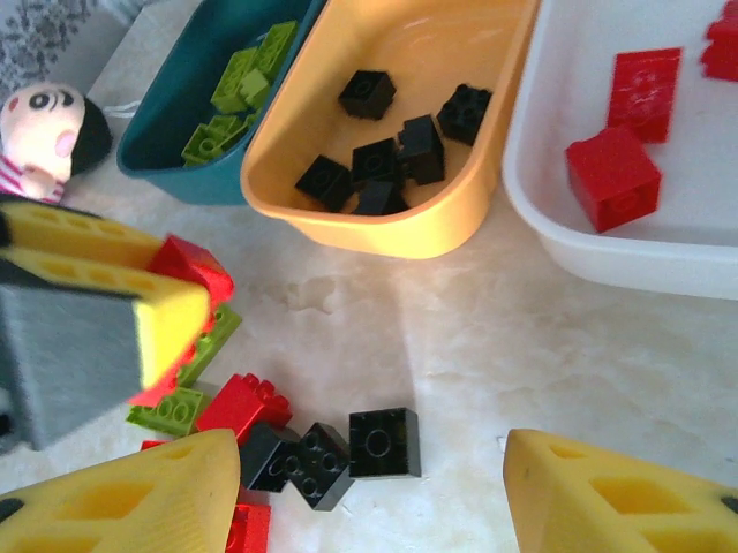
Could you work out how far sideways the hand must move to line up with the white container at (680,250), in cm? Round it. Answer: right by 11 cm
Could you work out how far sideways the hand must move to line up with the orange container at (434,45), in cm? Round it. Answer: right by 5 cm
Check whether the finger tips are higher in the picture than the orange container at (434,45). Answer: no
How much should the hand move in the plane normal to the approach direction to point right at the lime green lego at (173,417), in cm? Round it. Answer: left by 13 cm and down by 14 cm
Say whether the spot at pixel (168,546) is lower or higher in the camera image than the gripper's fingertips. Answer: lower
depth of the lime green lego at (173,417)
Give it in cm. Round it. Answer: approximately 30 cm
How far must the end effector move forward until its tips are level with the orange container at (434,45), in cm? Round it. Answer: approximately 34 cm
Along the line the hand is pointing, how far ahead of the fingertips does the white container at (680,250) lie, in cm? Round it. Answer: approximately 8 cm
